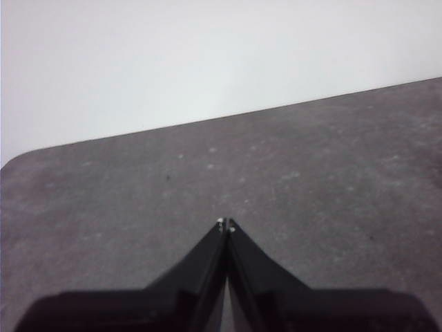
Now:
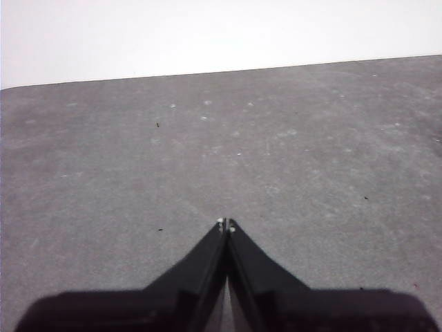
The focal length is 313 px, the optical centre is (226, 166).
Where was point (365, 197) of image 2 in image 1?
[371, 237]
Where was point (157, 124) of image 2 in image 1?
[168, 177]
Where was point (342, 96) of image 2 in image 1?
[340, 132]
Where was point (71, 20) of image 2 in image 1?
[82, 86]
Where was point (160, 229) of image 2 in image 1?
hidden
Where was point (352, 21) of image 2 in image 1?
[342, 59]
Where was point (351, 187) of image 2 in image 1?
[356, 228]
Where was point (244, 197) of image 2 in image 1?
hidden
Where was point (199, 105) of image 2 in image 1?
[205, 153]
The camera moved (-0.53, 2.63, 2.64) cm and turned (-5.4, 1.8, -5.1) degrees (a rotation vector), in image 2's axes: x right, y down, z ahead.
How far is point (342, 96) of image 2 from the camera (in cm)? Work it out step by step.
Match in image 1: (340, 132)
Lens distortion: small
With the camera's turn undone = (340, 132) rotated by (5.4, -1.8, 5.1) degrees = (334, 112)
Parallax in y = 112 - 96 = 16 px
Pixels from centre = 112 - 166 = -54 px
Depth = (focal length * move down - pixels from centre * move ahead) / parallax = (313 * 2.63 - (-54) * 2.64) / 16 = (823.19 - (-142.56)) / 16 = 965.75 / 16 = 60.4 cm
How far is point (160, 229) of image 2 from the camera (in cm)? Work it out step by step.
Match in image 1: hidden, so can't triangulate
Depth by eye: about 30.7 cm
